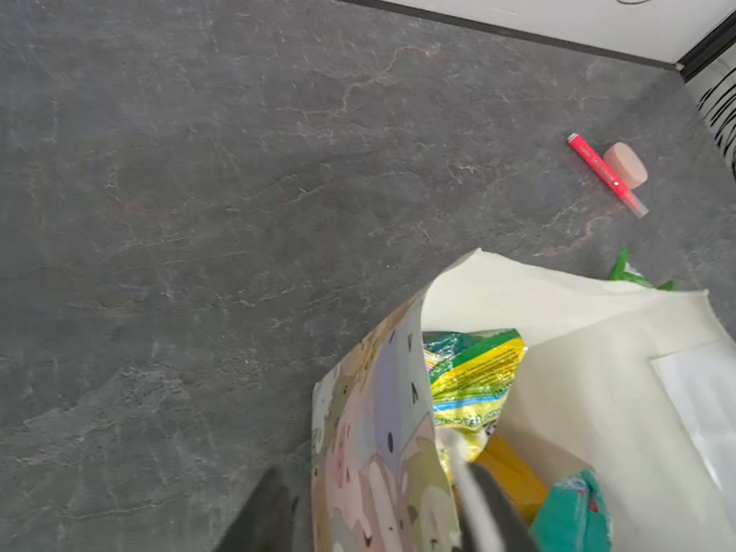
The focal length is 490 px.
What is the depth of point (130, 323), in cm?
36.7
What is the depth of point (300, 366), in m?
0.40
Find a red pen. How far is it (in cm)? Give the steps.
Location: (590, 156)
Edges: (570, 135), (644, 215)
Size in the image = sqrt((644 - 570)^2 + (215 - 135)^2) = 109 px
True size: about 13.5 cm
Depth = focal length * true size / size in the image = 490 * 13.5 / 109 = 60.7 cm
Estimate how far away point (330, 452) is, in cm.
26.6
